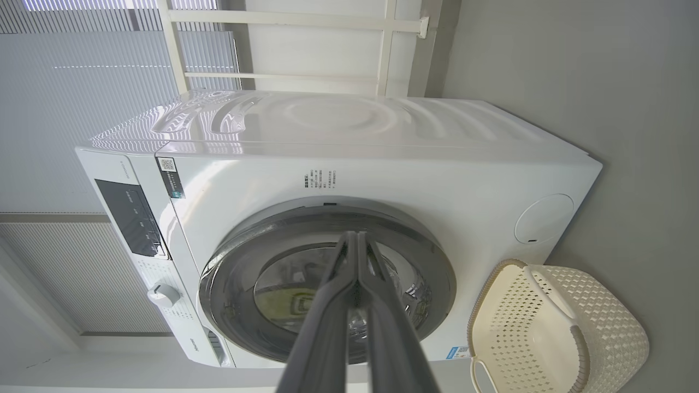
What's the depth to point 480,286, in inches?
21 inches
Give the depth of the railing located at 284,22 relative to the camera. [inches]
38 inches
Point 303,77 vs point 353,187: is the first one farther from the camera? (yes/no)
yes
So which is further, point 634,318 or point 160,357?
point 160,357
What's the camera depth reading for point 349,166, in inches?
15 inches
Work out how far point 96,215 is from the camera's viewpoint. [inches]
51 inches
